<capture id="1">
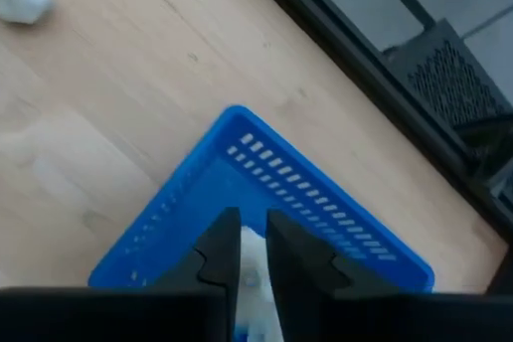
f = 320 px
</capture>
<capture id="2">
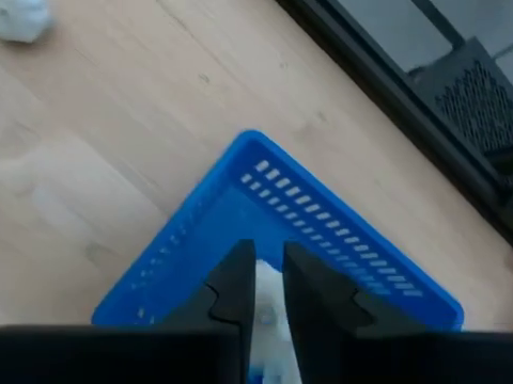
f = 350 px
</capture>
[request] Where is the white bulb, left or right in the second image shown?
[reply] Left
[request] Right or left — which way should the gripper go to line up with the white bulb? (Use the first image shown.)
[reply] Left
